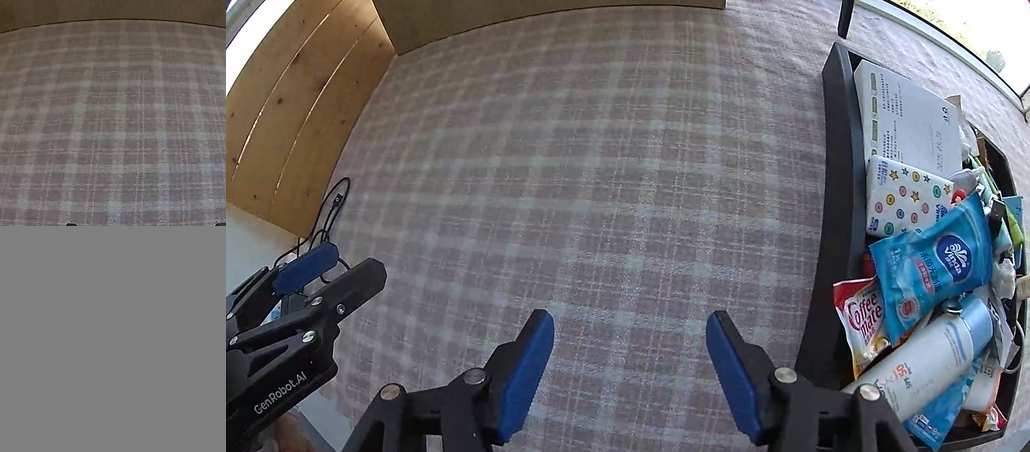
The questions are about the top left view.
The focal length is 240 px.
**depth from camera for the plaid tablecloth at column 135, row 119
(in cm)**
27.5

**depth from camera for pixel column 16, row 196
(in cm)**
22.2

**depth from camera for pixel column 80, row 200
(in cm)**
22.0

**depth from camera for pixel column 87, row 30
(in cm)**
39.0

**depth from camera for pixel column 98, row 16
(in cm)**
40.4

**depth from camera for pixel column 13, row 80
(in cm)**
32.3

